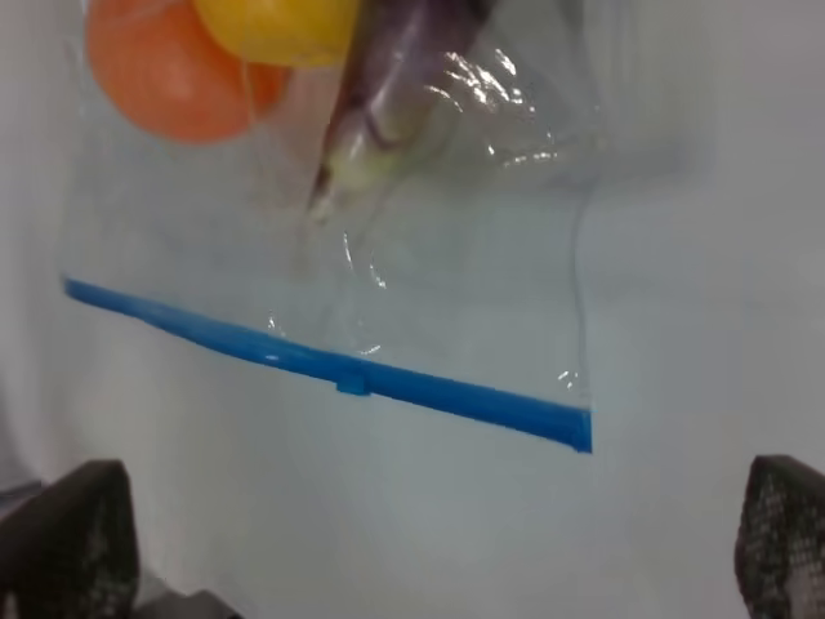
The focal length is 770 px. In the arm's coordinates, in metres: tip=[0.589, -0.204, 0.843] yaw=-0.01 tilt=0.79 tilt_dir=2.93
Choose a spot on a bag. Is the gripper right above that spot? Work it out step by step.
Bag: pixel (438, 258)
Spot straight below the gripper: (777, 339)
Gap right in the image: about -0.127 m
Gap up in the image: about 0.007 m
Image right, in the arm's axes = (cos(yaw), sin(yaw)) = (cos(-0.01), sin(-0.01)) = (1.000, -0.010)
Image up, in the arm's axes = (-sin(yaw), cos(yaw)) = (0.010, 1.000)
Move = gap right * image right + gap up * image up = -0.127 * (1.000, -0.010) + 0.007 * (0.010, 1.000) = (-0.127, 0.008) m
New position = tip + move = (0.589, -0.204) + (-0.127, 0.008) = (0.462, -0.196) m
Distance to move = sqrt((-0.127)^2 + 0.008^2) = 0.127 m
Lined up (within 0.02 m)? 0.127 >= 0.02, so no
